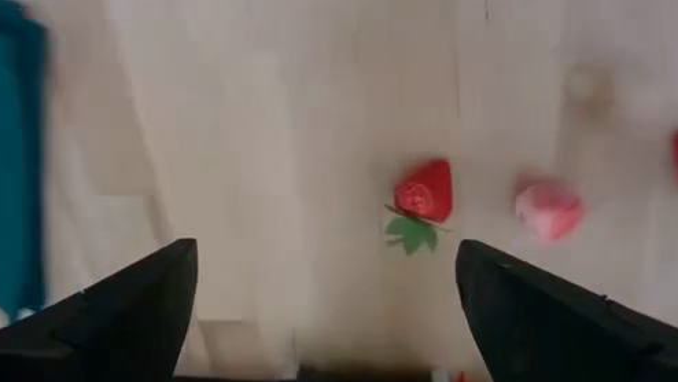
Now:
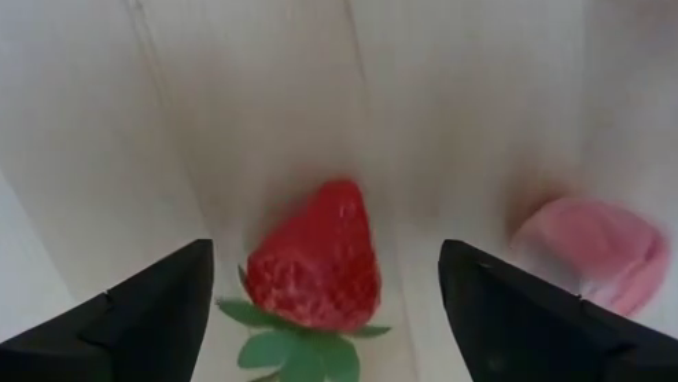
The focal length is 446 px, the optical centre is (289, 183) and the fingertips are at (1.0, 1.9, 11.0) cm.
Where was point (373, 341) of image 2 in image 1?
[445, 233]
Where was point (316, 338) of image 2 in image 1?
[421, 223]
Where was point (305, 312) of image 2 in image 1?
[421, 207]
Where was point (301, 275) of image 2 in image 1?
[422, 193]
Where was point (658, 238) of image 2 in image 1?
[577, 201]
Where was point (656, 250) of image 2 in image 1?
[576, 206]
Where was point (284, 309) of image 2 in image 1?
[413, 205]
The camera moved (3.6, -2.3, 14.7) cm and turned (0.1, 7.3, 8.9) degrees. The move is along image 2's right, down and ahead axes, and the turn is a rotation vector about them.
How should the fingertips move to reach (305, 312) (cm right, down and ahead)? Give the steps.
In image 1: (421, 207)
Lens distortion: small
With the camera's turn undone = (421, 207) rotated by (-0.1, -7.3, -8.9) degrees = (363, 191)
Shift in y = 191 - 312 = -121 px
Pixels from centre = 191 - 183 = 8 px
Depth = (focal length × move down - pixels from centre × move ahead) / shift = (446 × (-2.3) - 8 × 14.7) / (-121) = (-1025.8 - 117.6) / (-121) = -1143.4 / (-121) = 9.4 cm
Right of the camera = (x - centre x) × depth / focal length = (305 - 289) × 9.4 / 446 = 0.3 cm
Down from the camera = (y - centre y) × depth / focal length = (312 - 183) × 9.4 / 446 = 2.7 cm
Offset = (right, down, depth) - fingertips = (0.3, 2.7, 9.4) - (1.0, 1.9, 11.0) = (-0.7, 0.8, -1.6) cm
Is that point where the fingertips would close? yes
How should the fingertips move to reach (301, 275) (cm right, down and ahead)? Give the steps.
In image 1: (422, 193)
Lens distortion: small
With the camera's turn undone = (422, 193) rotated by (-0.1, -7.3, -8.9) degrees = (362, 178)
Shift in y = 178 - 275 = -97 px
Pixels from centre = 178 - 183 = -5 px
Depth = (focal length × move down - pixels from centre × move ahead) / shift = (446 × (-2.3) - (-5) × 14.7) / (-97) = (-1025.8 - (-73.5)) / (-97) = -952.3 / (-97) = 9.8 cm
Right of the camera = (x - centre x) × depth / focal length = (301 - 289) × 9.8 / 446 = 0.3 cm
Down from the camera = (y - centre y) × depth / focal length = (275 - 183) × 9.8 / 446 = 2.0 cm
Offset = (right, down, depth) - fingertips = (0.3, 2.0, 9.8) - (1.0, 1.9, 11.0) = (-0.7, 0.1, -1.2) cm
Is that point where the fingertips would close? yes
